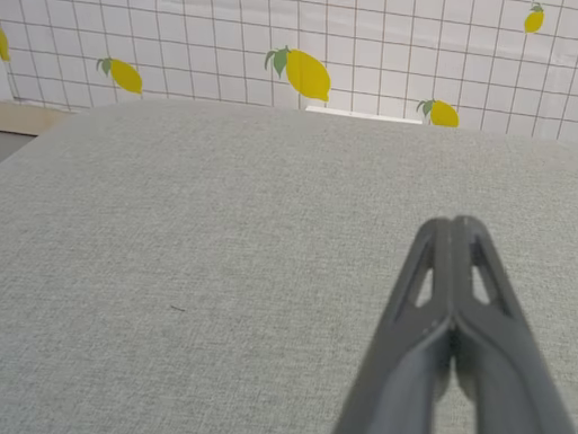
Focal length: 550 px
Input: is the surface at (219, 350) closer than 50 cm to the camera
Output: yes
